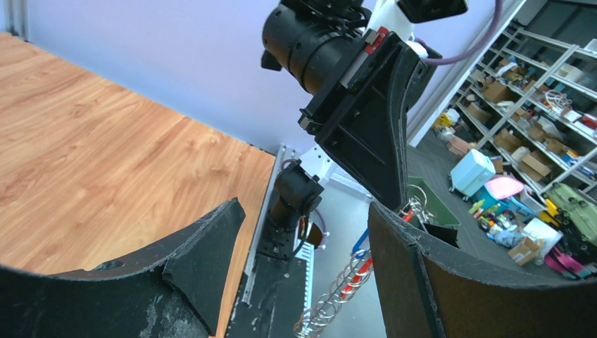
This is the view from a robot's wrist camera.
Query: Is 9cm more than the distance from the fingertips to the red clip @ (382, 32)? Answer yes or no.
Result: no
